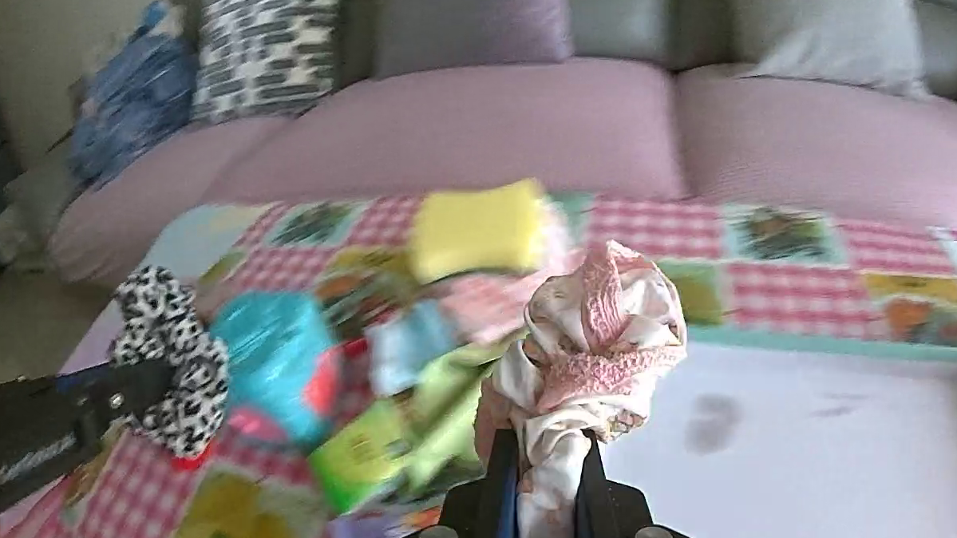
Moving the pink-and-white scrunchie over to the white tray at <848, 455> requires a horizontal shift in the frame to the right.
If the robot picked up the yellow sponge, it would carry it to the white tray at <848, 455> by moving it to the right in the frame.
the pink-and-white scrunchie is the destination; in depth from the camera, the white tray at <848, 455> goes closer
the pink-and-white scrunchie is the destination; in depth from the camera, the yellow sponge goes closer
